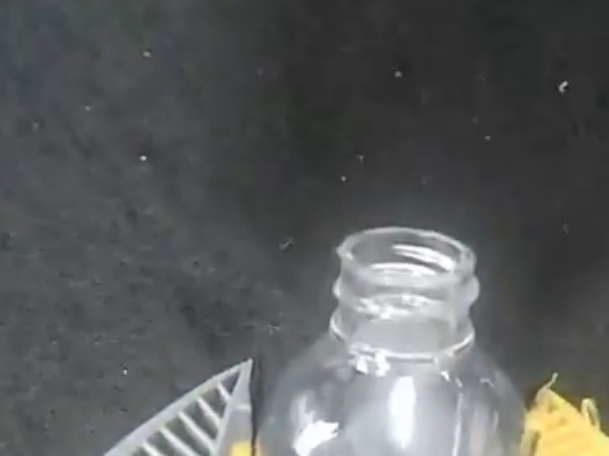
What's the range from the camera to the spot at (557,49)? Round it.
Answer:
It's about 13 cm away.
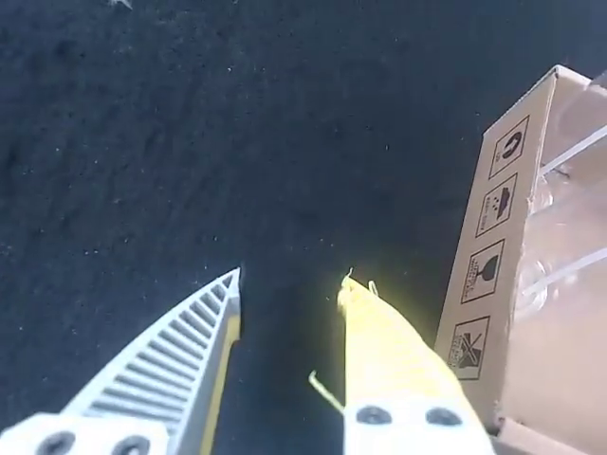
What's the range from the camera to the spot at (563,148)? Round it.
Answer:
It's about 20 cm away.
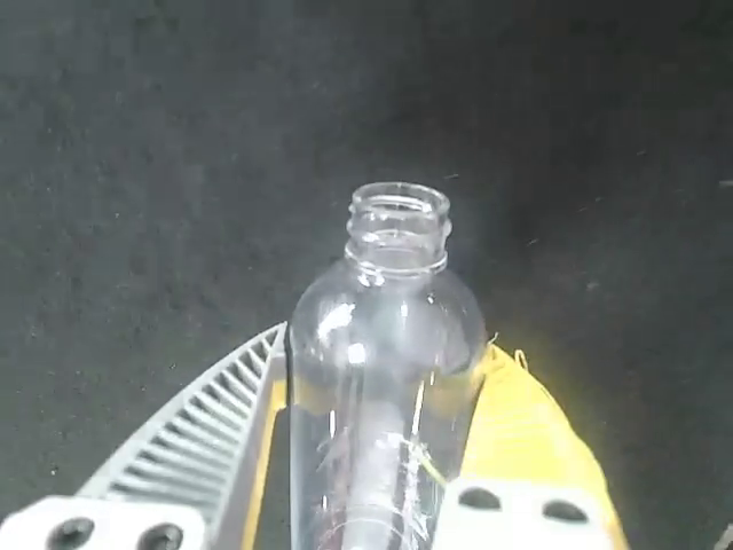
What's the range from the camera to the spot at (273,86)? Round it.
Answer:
It's about 16 cm away.
